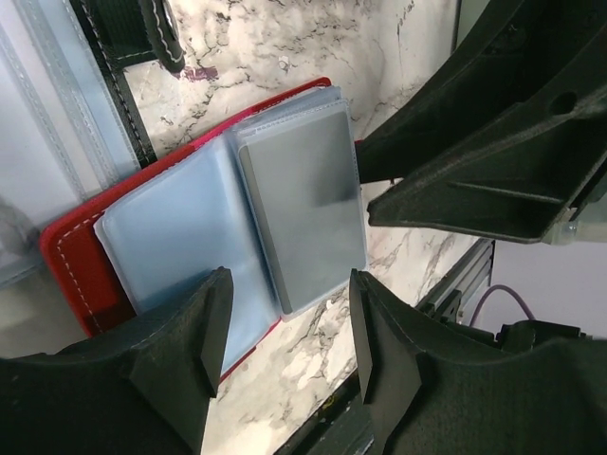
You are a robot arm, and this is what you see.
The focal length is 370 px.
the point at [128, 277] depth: 0.105 m
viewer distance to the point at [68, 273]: 0.094 m
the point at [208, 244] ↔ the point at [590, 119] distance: 0.150 m
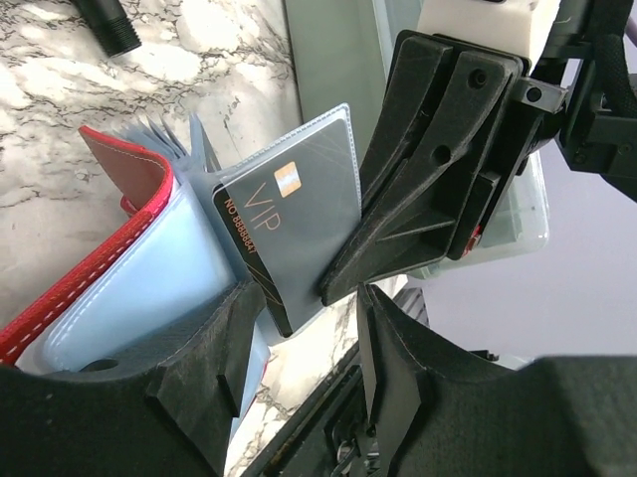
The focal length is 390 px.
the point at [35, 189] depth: 0.182 m
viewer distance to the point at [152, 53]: 0.258 m
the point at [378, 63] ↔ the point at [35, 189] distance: 0.294 m
